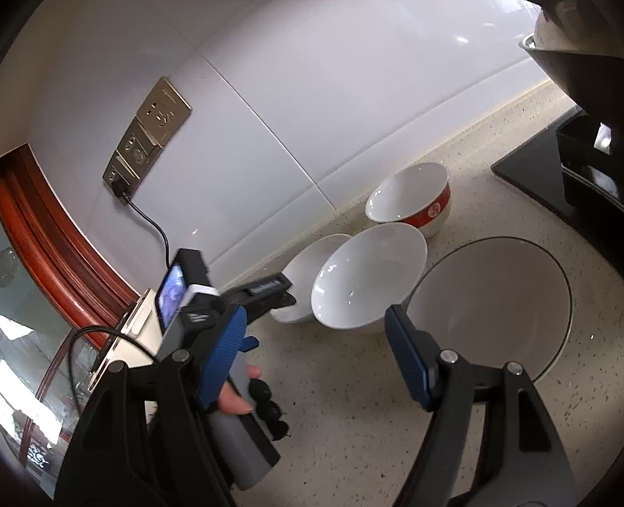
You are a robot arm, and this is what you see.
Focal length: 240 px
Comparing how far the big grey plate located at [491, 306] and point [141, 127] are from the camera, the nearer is the big grey plate located at [491, 306].
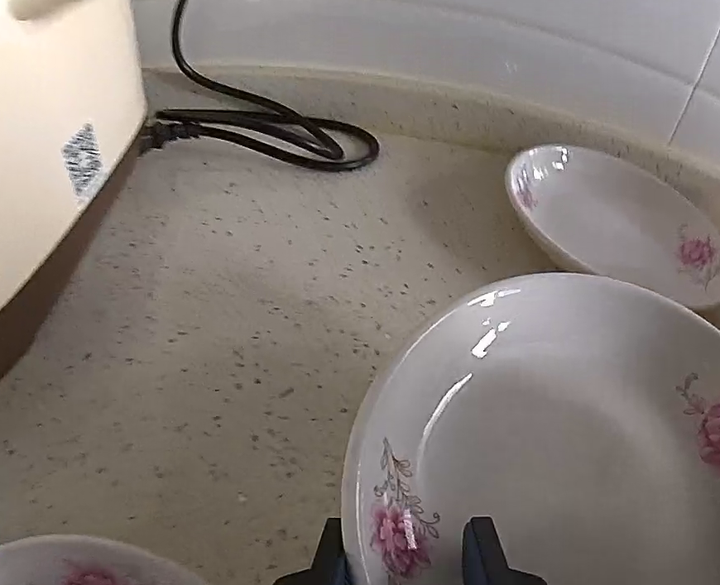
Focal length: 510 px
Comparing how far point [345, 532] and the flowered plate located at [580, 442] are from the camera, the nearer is point [345, 532].
